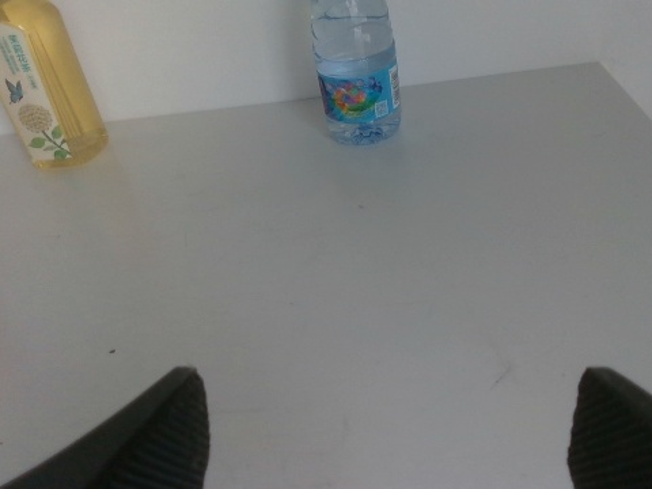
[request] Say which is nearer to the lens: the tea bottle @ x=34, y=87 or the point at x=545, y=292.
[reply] point at x=545, y=292
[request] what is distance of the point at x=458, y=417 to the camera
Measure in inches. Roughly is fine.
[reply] 11
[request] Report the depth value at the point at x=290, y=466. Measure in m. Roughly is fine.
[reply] 0.27
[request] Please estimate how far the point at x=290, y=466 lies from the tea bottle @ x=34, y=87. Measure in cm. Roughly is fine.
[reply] 41
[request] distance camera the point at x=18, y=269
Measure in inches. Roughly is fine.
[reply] 17
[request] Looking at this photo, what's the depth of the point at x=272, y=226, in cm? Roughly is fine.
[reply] 44
